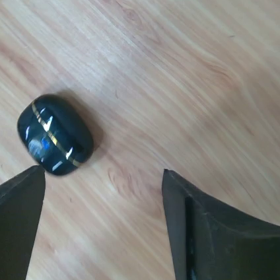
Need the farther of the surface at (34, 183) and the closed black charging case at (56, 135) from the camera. closed black charging case at (56, 135)
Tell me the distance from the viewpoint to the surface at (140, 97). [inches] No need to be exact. 7
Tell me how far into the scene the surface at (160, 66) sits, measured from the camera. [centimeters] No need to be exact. 17
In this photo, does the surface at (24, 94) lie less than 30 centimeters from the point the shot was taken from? yep
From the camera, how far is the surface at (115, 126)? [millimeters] 186
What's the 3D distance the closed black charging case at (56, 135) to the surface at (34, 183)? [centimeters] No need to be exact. 5
